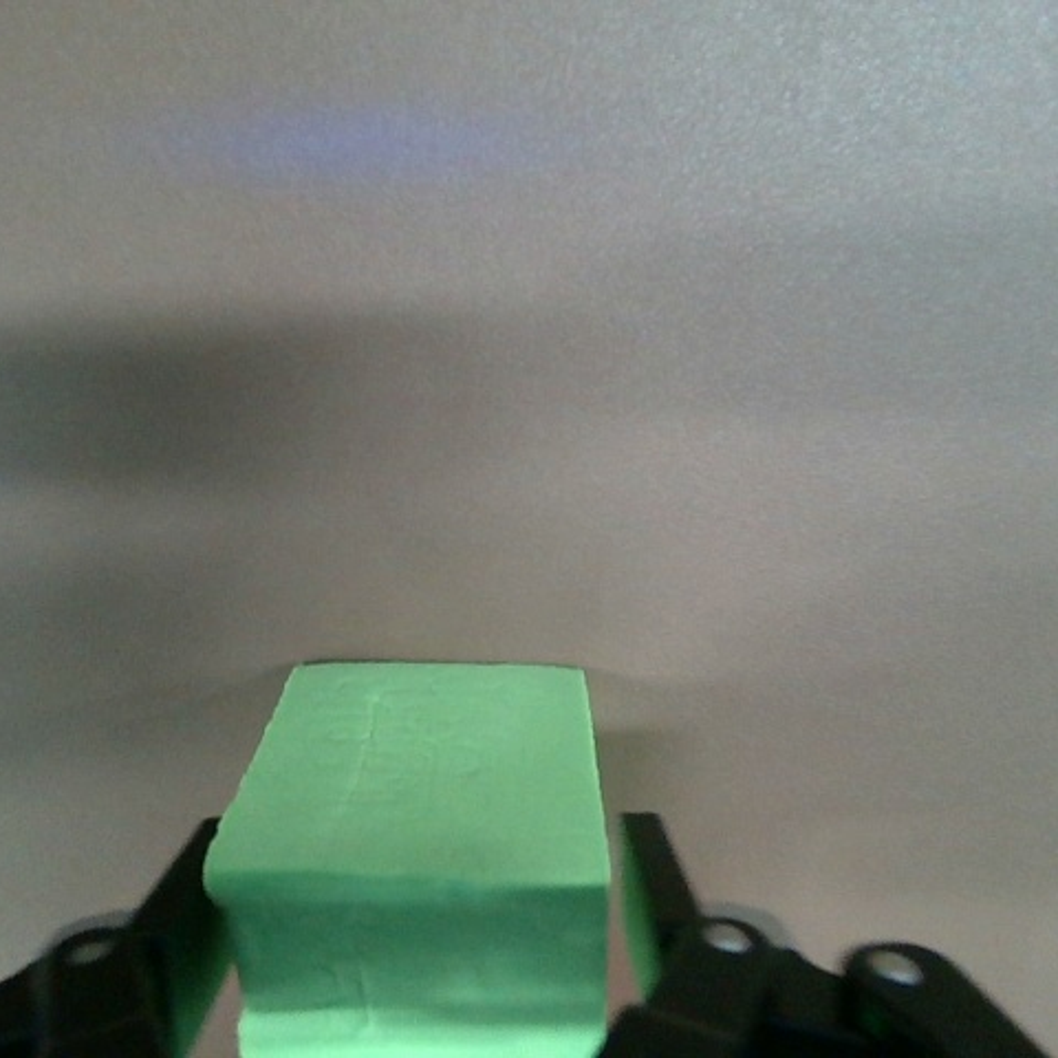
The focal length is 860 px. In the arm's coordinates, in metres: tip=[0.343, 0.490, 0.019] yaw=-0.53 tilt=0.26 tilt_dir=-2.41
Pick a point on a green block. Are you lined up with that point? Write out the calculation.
Green block: at (408, 858)
Going straight down, the gripper lands at: (434, 842)
Offset right in the picture ≈ 0.002 m
Offset up in the picture ≈ 0.027 m
Picture right, in the arm's axes = (cos(yaw), sin(yaw)) = (cos(-0.53), sin(-0.53)) = (0.863, -0.506)
Picture up, in the arm's axes = (-sin(yaw), cos(yaw)) = (0.506, 0.863)
Move = offset right × picture right + offset up × picture up = 0.002 × (0.863, -0.506) + 0.027 × (0.506, 0.863) = (0.015, 0.022) m
Goal = tip + move = (0.343, 0.490) + (0.015, 0.022) = (0.358, 0.512) m
Distance to move = √(0.015² + 0.022²) = 0.027 m
Lined up (within 0.02 m)? 0.027 ≥ 0.02, so no
